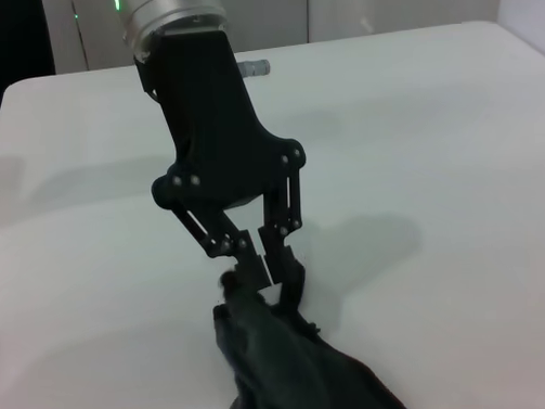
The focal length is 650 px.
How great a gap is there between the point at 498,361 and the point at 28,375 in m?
0.28

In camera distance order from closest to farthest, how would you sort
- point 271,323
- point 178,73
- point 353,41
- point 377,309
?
1. point 178,73
2. point 271,323
3. point 377,309
4. point 353,41

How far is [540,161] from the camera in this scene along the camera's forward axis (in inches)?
22.29

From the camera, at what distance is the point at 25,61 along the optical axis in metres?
1.36

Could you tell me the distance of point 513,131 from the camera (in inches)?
23.81

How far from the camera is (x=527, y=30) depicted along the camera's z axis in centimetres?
75.1

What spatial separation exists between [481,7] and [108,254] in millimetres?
755

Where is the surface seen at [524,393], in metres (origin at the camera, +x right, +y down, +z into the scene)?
(0.144, 0.108, 0.379)

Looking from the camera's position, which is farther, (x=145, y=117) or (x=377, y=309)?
(x=145, y=117)

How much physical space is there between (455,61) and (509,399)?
17.45 inches

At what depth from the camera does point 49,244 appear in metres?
0.49

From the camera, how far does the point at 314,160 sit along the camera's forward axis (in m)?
0.58

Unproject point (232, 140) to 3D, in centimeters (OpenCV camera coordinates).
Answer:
(-2.0, -3.2, 32.6)

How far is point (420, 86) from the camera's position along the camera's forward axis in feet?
2.24

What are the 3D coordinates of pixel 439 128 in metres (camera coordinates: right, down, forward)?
(0.154, -0.070, 0.613)

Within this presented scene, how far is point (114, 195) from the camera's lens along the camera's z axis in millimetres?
542

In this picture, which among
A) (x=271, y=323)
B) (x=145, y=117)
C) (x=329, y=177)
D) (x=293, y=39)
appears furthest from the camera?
(x=293, y=39)

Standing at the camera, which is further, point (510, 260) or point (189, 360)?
point (510, 260)

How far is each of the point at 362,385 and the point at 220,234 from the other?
120 millimetres

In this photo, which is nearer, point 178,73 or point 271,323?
point 178,73

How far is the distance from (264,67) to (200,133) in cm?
41.7

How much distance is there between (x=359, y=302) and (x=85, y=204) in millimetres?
240

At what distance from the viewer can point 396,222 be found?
50.4 centimetres
